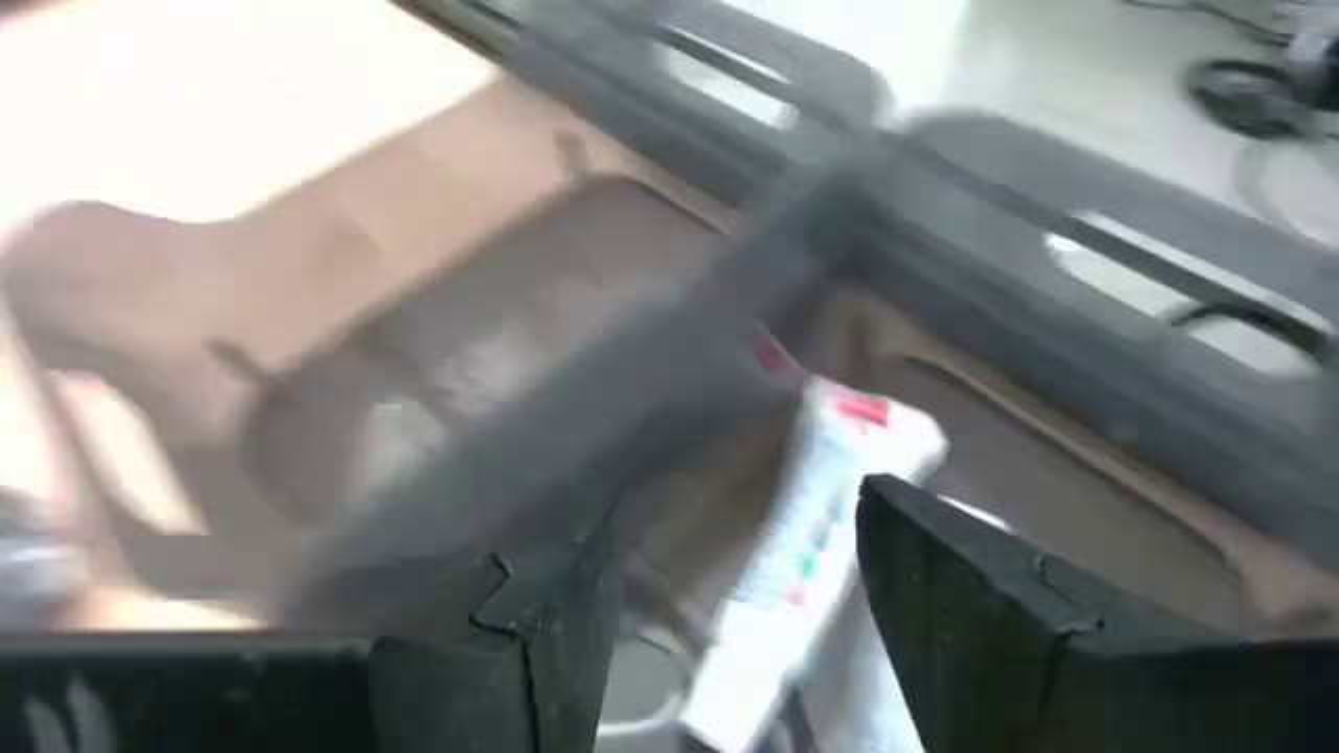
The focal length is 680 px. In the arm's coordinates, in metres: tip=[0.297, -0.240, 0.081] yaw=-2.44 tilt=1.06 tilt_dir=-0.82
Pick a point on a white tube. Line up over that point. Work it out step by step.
White tube: pixel (814, 549)
Where the gripper would land: (740, 626)
Gap right in the image ≈ 0.019 m
Gap up in the image ≈ 0.018 m
Image right, in the arm's axes = (cos(yaw), sin(yaw)) = (cos(-2.44), sin(-2.44)) = (-0.764, -0.645)
Image up, in the arm's axes = (-sin(yaw), cos(yaw)) = (0.645, -0.764)
Move = gap right · image right + gap up · image up = 0.019 · (-0.764, -0.645) + 0.018 · (0.645, -0.764) = (-0.003, -0.026) m
Goal = tip + move = (0.297, -0.240) + (-0.003, -0.026) = (0.294, -0.266) m
Length of the move = √((-0.003)² + (-0.026)²) = 0.026 m
Lined up before the move (within 0.02 m)? 0.026 ≥ 0.02, so no
